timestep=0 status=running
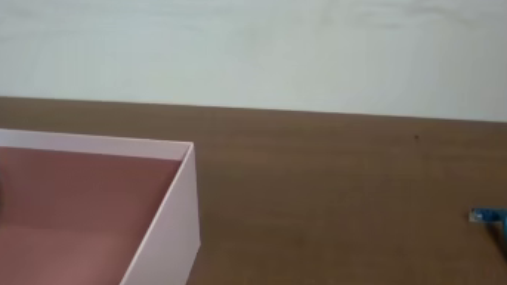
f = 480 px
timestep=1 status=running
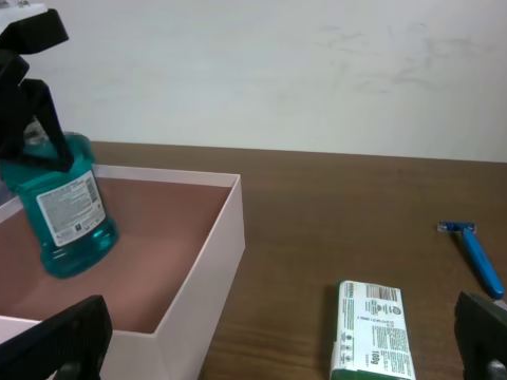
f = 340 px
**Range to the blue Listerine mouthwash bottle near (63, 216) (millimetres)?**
approximately 324 millimetres

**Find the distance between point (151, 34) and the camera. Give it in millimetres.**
approximately 583 millimetres

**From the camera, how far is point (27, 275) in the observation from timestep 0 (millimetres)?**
approximately 351 millimetres

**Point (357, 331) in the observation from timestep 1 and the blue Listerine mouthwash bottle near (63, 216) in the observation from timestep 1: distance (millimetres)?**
approximately 275 millimetres

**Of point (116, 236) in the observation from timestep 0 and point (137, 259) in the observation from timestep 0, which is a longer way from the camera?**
point (116, 236) in the observation from timestep 0

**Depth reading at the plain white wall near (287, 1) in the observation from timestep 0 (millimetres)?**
approximately 581 millimetres

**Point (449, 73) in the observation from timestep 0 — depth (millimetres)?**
approximately 598 millimetres

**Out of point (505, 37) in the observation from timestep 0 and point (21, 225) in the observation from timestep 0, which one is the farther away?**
point (505, 37) in the observation from timestep 0

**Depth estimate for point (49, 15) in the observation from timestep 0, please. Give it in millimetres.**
approximately 616 millimetres

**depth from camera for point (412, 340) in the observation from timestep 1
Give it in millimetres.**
approximately 277 millimetres

